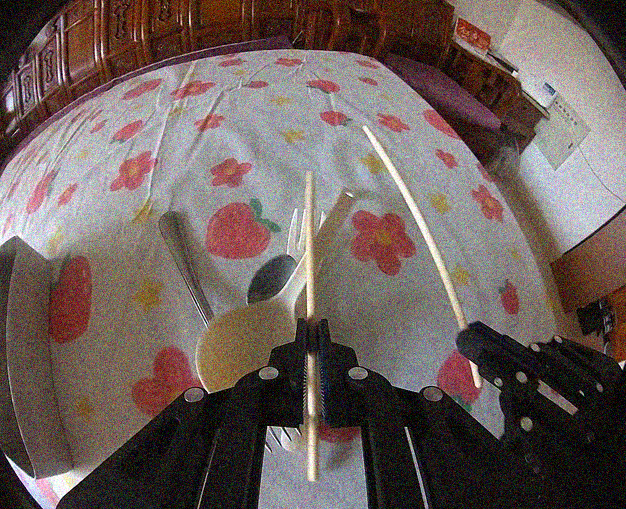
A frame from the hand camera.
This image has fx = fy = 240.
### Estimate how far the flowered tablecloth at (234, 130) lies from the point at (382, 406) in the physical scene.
Approximately 10.1 inches.

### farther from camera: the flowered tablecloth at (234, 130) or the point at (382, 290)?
The flowered tablecloth at (234, 130), it's more distant.

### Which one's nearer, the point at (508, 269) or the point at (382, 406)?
The point at (382, 406) is closer.

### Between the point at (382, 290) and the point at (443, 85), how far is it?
Just about 37.4 inches.

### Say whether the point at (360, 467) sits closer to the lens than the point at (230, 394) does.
nope

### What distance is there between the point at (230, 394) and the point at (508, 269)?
~10.3 inches

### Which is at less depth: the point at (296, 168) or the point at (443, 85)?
The point at (296, 168) is nearer.

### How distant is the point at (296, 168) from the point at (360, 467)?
Roughly 9.1 inches in a straight line.

